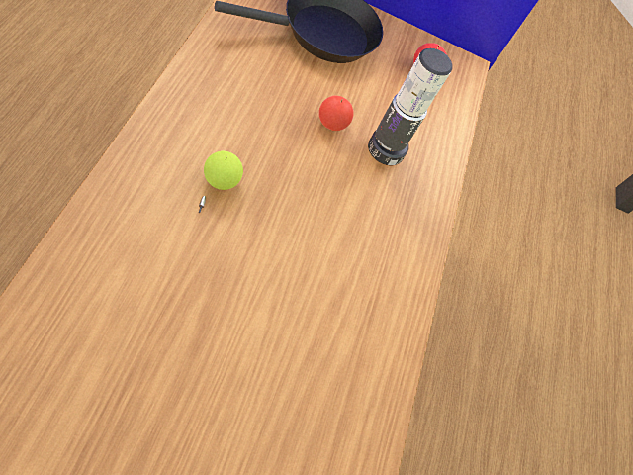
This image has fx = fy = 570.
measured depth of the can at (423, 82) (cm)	103
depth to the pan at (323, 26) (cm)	138
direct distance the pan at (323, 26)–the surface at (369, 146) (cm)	37
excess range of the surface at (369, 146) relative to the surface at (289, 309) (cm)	22
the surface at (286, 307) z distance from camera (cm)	100
